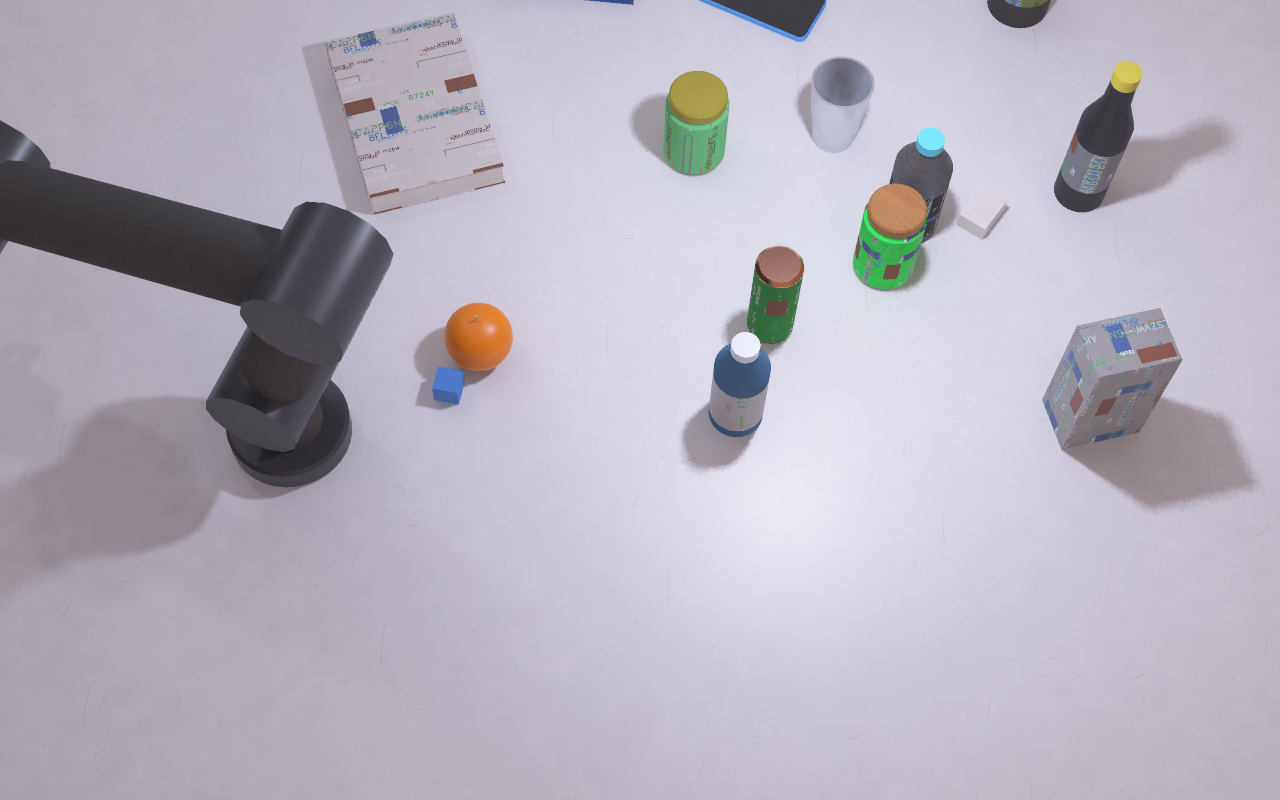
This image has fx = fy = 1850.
How far is it from the surface at (969, 625) over to the bottle located at (739, 386)? (Unit: m) Round it. 0.3 meters.
What is the depth value of the block located at (981, 212)? (Unit: m) Round it. 2.2 meters.
Find the real distance, not the image one, between the book located at (414, 113) and the block located at (981, 212). (Unit: m) Round it. 0.7 meters.
